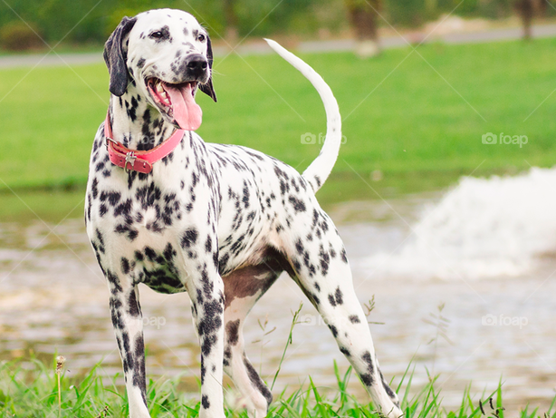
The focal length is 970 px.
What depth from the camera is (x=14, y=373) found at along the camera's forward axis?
17.2 feet

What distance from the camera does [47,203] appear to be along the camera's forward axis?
1339 centimetres

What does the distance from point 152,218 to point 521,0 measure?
2084 cm

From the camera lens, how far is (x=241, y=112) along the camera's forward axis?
17800mm

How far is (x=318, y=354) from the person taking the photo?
6361mm

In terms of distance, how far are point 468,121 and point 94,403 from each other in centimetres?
1299

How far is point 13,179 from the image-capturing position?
590 inches

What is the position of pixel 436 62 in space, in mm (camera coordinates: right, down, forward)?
(3447, -3200, 21005)

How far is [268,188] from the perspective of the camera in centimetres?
416

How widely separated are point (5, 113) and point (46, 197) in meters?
6.10

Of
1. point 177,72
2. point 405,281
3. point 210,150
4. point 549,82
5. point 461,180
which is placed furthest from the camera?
point 549,82

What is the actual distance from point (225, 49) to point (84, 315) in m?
16.6

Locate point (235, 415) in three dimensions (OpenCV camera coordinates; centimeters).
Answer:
(-12, 59, 279)

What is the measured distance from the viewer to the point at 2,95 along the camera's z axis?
2041 centimetres

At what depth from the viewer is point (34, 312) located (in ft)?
25.6

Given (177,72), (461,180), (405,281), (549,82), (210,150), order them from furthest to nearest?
(549,82), (461,180), (405,281), (210,150), (177,72)

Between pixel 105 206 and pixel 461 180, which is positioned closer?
pixel 105 206

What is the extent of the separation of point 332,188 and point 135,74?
9.99 m

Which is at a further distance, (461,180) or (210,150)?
(461,180)

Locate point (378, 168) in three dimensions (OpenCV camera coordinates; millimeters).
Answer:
(1552, -626, 14844)

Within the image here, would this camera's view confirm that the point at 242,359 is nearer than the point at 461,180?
Yes

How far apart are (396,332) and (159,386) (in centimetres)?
232

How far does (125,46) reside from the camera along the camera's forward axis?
12.0 feet
